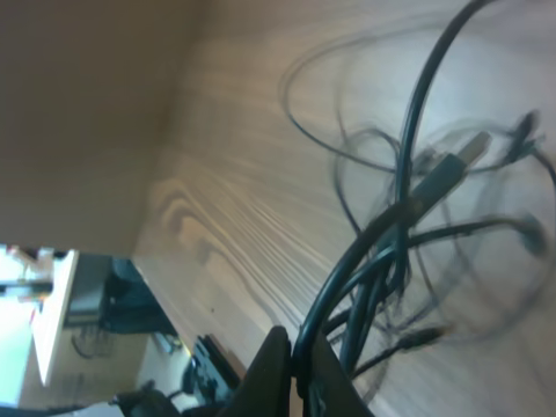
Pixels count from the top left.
Compute the depth difference, the surface at (180, 31) minus the surface at (364, 81). (in cm)
around 38.4cm
What is the distance between the camera and the surface at (341, 42)? (in cm)
around 44.1cm
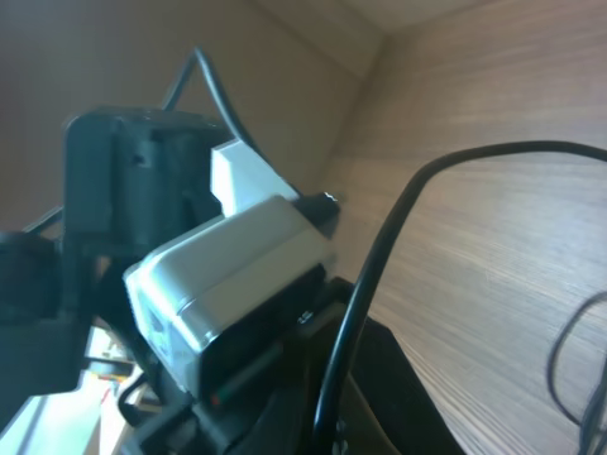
Compute the depth difference, the surface at (347, 248) minus the surface at (67, 159). (in cm)
around 52.9cm
What is the distance between the camera and the surface at (444, 230)? (in cm)
around 52.0cm
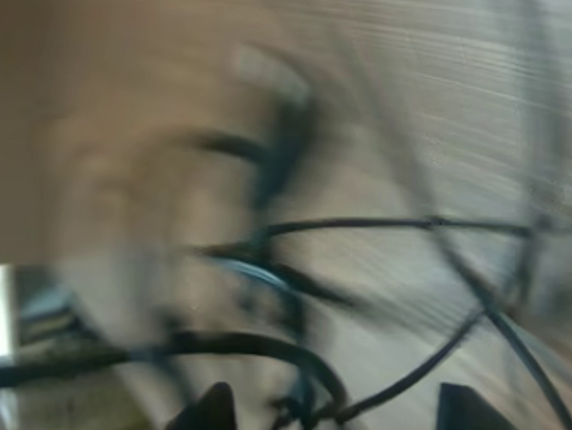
What is the distance between the camera and the surface at (114, 172)? (in cm)
around 52.9cm
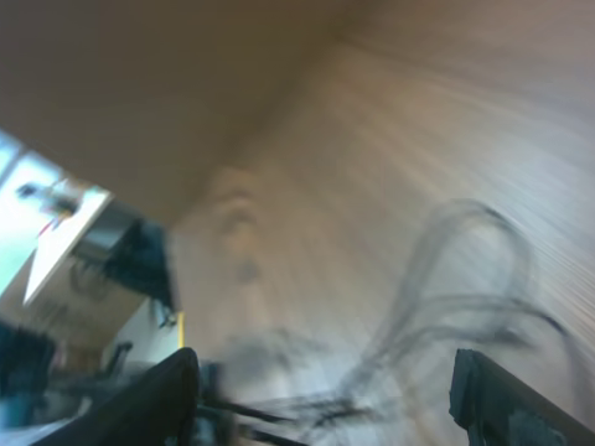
What is the distance between the camera and the surface at (70, 341)? (in cm)
around 270.1cm
